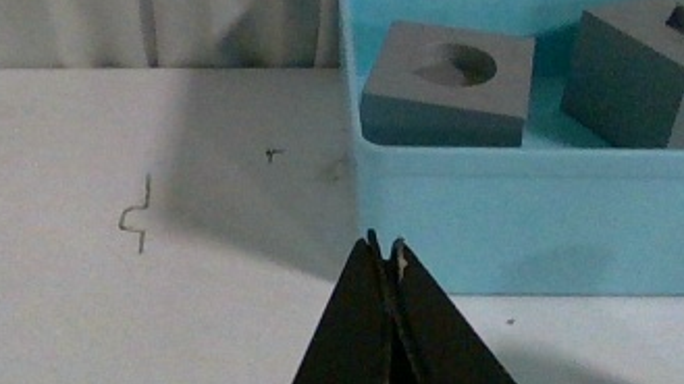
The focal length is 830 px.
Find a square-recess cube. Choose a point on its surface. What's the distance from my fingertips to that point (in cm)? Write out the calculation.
Where the fingertips would meet: pixel (361, 246), depth ≈ 10.2 cm
Square-recess cube: pixel (443, 86), depth ≈ 47.9 cm
Ahead = object depth − fingertip depth = 47.9 − 10.2 = 37.7 cm
Right of the fingertips ≈ 8.1 cm
Down from the fingertips ≈ -1.3 cm
Straight-line distance = √(ahead² + right² + down²) = √(37.7² + 8.1² + (-1.3)²) = 38.6 cm
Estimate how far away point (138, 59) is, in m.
0.636
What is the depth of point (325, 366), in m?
0.076
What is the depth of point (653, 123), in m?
0.514
